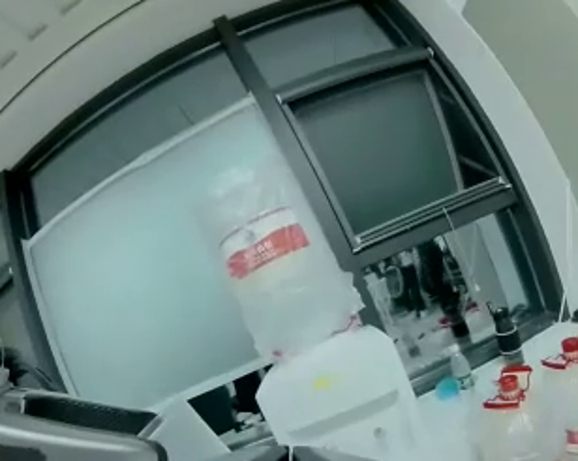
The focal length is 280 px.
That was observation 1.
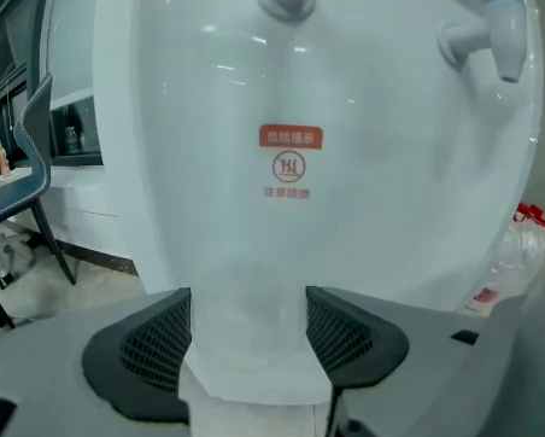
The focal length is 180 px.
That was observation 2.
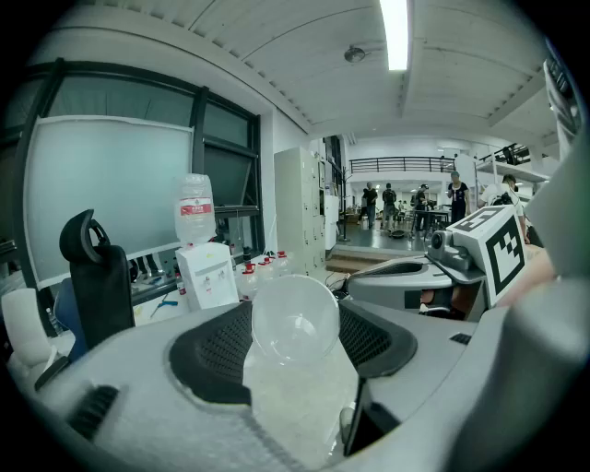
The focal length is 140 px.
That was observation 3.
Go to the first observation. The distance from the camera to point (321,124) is 1.42 metres.
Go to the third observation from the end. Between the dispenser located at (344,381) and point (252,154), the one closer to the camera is the dispenser located at (344,381).
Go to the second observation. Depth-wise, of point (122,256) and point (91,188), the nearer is point (91,188).
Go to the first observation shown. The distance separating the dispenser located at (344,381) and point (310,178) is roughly 0.92 metres.
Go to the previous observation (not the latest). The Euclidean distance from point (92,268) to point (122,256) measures 0.30 metres.
